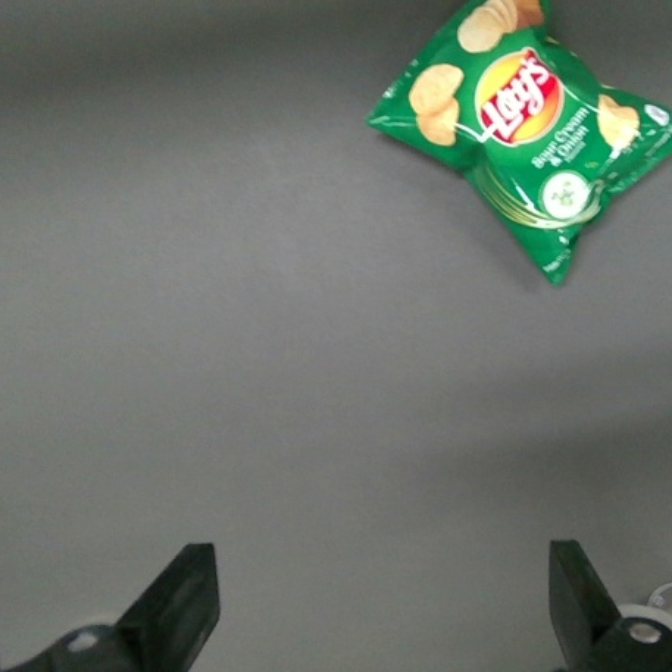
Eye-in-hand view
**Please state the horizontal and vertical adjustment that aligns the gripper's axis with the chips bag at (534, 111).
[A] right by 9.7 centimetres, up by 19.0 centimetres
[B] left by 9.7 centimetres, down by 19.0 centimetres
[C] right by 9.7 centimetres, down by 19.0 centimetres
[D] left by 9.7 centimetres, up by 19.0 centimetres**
A

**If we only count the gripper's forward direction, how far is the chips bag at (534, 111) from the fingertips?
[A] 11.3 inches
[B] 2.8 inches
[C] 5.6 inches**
A

